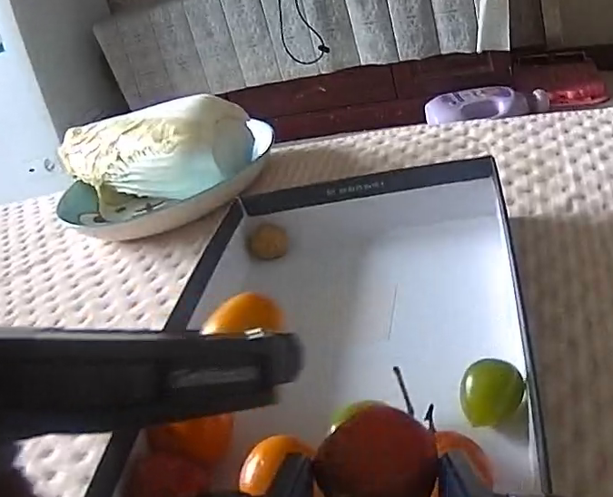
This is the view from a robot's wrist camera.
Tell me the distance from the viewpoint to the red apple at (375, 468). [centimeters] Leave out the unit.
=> 11.9
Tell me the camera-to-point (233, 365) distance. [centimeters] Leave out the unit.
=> 15.8
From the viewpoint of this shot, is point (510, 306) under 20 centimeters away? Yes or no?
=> no
